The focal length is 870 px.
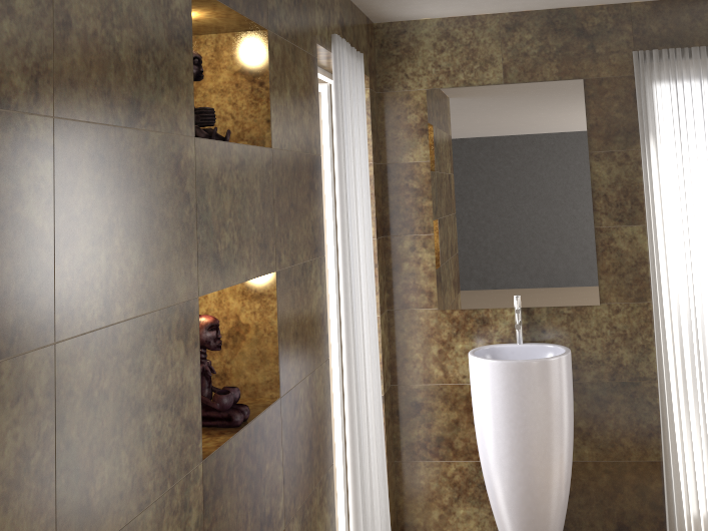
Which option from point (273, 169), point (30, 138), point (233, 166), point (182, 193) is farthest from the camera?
point (273, 169)

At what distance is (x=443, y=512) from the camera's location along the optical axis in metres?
4.38

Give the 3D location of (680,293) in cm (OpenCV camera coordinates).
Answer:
(152, 13, 405)

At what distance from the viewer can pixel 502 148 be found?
4159 millimetres

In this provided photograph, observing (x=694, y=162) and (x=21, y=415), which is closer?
(x=21, y=415)

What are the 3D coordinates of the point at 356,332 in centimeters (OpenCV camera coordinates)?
(1, 24, 341)

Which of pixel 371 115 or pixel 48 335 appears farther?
pixel 371 115

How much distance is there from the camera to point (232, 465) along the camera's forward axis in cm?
223

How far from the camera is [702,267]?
13.2 feet

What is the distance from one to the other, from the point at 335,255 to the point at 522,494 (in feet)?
4.29

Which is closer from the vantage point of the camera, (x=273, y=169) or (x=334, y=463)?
(x=273, y=169)

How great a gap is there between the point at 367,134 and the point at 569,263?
1191 millimetres

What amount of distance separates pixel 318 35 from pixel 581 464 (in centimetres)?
239

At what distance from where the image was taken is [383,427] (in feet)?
12.5

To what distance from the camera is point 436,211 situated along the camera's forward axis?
4254mm

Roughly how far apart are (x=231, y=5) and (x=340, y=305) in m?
2.14

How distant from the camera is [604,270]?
13.5ft

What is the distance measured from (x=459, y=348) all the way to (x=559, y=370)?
60cm

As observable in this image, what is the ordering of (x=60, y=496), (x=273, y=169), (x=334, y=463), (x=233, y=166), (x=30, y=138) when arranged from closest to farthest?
1. (x=30, y=138)
2. (x=60, y=496)
3. (x=233, y=166)
4. (x=273, y=169)
5. (x=334, y=463)

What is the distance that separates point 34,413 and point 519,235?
309cm

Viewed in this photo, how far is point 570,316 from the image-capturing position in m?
4.17

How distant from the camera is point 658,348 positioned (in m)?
4.06

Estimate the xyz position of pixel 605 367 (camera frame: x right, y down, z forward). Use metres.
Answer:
(1.18, 0.47, 4.16)
